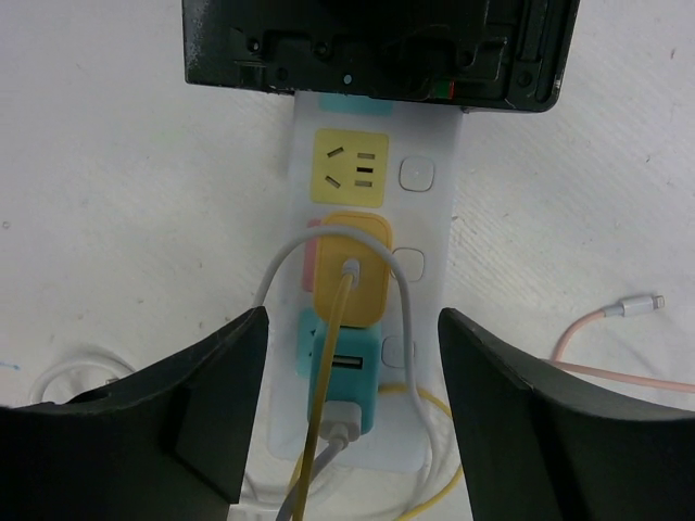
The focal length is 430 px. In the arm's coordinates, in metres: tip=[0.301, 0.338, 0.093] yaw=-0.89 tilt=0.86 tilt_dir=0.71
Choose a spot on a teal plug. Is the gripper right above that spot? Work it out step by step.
Teal plug: pixel (358, 350)
Where the gripper would land: (354, 312)
Gap right in the picture ≈ 0.002 m
Gap up in the picture ≈ -0.013 m
Picture right, in the arm's axes = (cos(yaw), sin(yaw)) = (cos(-0.89), sin(-0.89)) = (0.629, -0.777)
Picture up, in the arm's axes = (-sin(yaw), cos(yaw)) = (0.777, 0.629)
Move = gap right · picture right + gap up · picture up = 0.002 · (0.629, -0.777) + (-0.013) · (0.777, 0.629) = (-0.009, -0.010) m
Goal = tip + move = (0.301, 0.338) + (-0.009, -0.010) = (0.292, 0.328) m
Length of the move = √((-0.009)² + (-0.010)²) = 0.013 m
Lined up (within 0.02 m)? 0.013 < 0.02, so yes
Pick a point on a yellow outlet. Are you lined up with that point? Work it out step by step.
Yellow outlet: pixel (351, 160)
Where the gripper would land: (354, 312)
Gap right in the picture ≈ -0.003 m
Gap up in the picture ≈ 0.065 m
Picture right, in the arm's axes = (cos(yaw), sin(yaw)) = (cos(-0.89), sin(-0.89)) = (0.629, -0.777)
Picture up, in the arm's axes = (-sin(yaw), cos(yaw)) = (0.777, 0.629)
Move = gap right · picture right + gap up · picture up = -0.003 · (0.629, -0.777) + 0.065 · (0.777, 0.629) = (0.049, 0.043) m
Goal = tip + move = (0.301, 0.338) + (0.049, 0.043) = (0.350, 0.381) m
Length of the move = √(0.049² + 0.043²) = 0.065 m
Lined up (within 0.02 m)? 0.065 ≥ 0.02, so no
